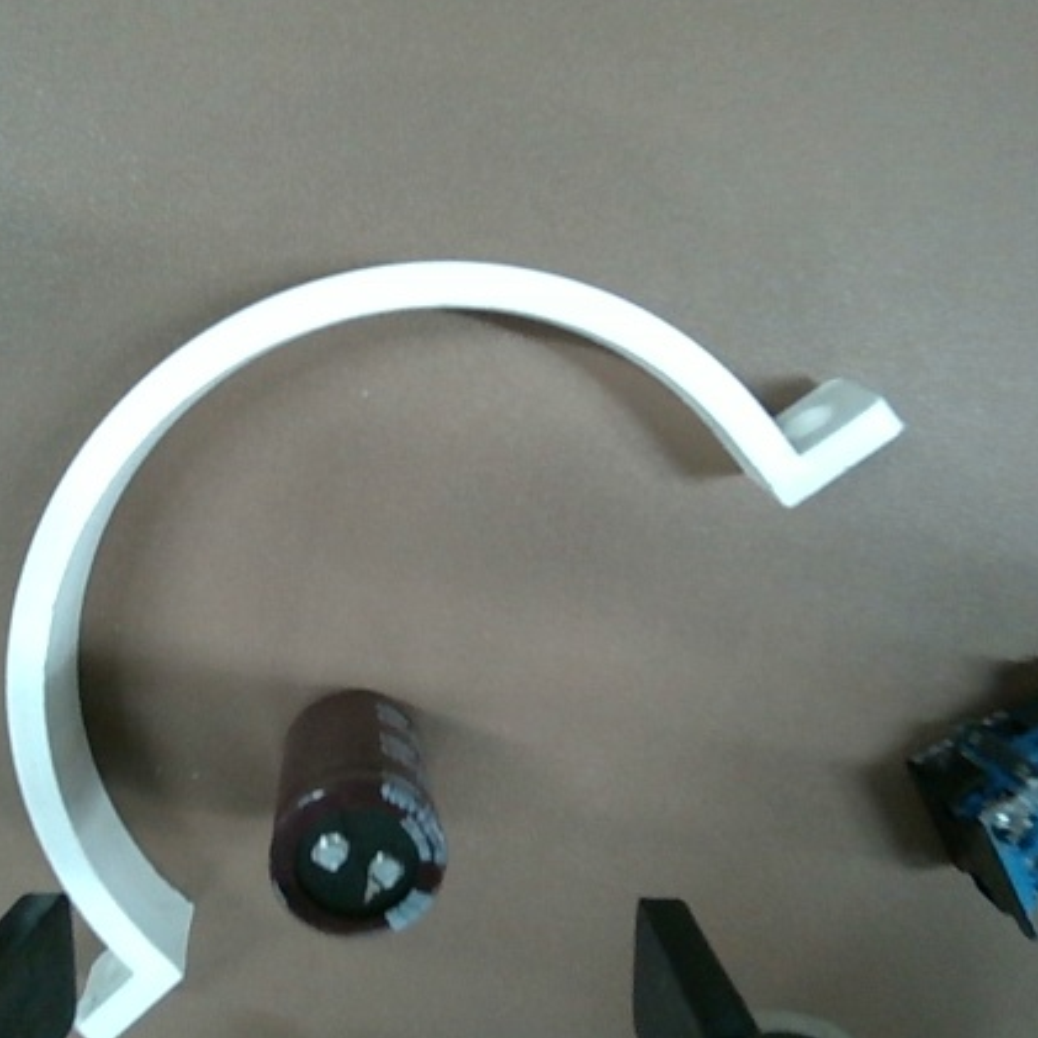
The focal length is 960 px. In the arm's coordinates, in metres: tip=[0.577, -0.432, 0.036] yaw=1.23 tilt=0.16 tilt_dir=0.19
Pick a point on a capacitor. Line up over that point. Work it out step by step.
Capacitor: pixel (353, 814)
Going straight down, the gripper lands at: (349, 833)
Gap right in the picture ≈ 0.000 m
Gap up in the picture ≈ 0.028 m
Picture right, in the arm's axes = (cos(yaw), sin(yaw)) = (cos(1.23), sin(1.23)) = (0.334, 0.942)
Picture up, in the arm's axes = (-sin(yaw), cos(yaw)) = (-0.942, 0.334)
Move = gap right · picture right + gap up · picture up = 0.000 · (0.334, 0.942) + 0.028 · (-0.942, 0.334) = (-0.026, 0.009) m
Target = tip + move = (0.577, -0.432) + (-0.026, 0.009) = (0.551, -0.423) m
Length of the move = √((-0.026)² + 0.009²) = 0.028 m
Lined up to begin with (within 0.02 m)? 0.028 ≥ 0.02, so no
